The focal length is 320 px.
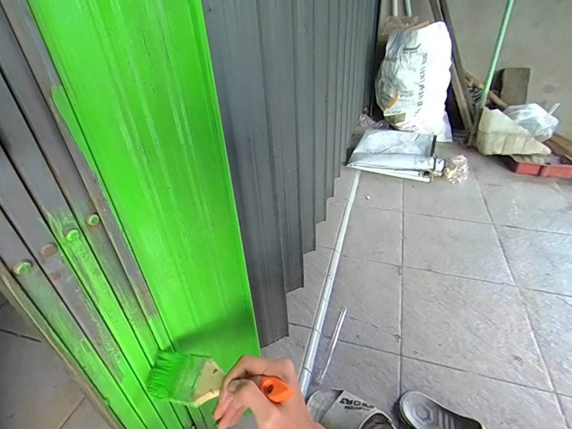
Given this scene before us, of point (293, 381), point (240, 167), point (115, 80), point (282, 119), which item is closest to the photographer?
point (115, 80)

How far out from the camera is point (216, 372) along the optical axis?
34.0 centimetres

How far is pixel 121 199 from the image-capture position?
294 mm

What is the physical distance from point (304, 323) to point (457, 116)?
1385 mm

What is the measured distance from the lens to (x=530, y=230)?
1057 mm

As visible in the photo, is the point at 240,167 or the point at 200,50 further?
the point at 240,167

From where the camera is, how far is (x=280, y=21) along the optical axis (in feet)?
1.58

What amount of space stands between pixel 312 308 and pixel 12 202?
68.8cm

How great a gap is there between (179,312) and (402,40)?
4.742ft

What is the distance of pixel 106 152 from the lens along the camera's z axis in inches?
10.58

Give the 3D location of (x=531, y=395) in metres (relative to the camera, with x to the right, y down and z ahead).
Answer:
(0.485, 0.358, 0.640)

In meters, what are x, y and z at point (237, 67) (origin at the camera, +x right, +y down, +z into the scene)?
(-0.059, -0.176, 0.389)

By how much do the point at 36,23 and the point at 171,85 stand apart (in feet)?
0.29

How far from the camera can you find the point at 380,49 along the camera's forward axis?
5.501 ft

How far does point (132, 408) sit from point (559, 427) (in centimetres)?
72.9

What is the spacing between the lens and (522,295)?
847 mm

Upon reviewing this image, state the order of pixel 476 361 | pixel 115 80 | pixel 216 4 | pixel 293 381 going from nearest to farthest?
pixel 115 80, pixel 293 381, pixel 216 4, pixel 476 361

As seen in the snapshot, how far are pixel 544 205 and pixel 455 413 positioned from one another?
913 millimetres

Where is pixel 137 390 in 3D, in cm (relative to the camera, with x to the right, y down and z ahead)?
(-17.0, 20.2, 37.1)

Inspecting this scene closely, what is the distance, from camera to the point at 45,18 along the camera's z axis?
0.701ft

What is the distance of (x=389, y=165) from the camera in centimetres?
134.0

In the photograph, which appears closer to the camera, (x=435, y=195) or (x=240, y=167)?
(x=240, y=167)

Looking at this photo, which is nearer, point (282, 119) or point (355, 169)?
point (282, 119)
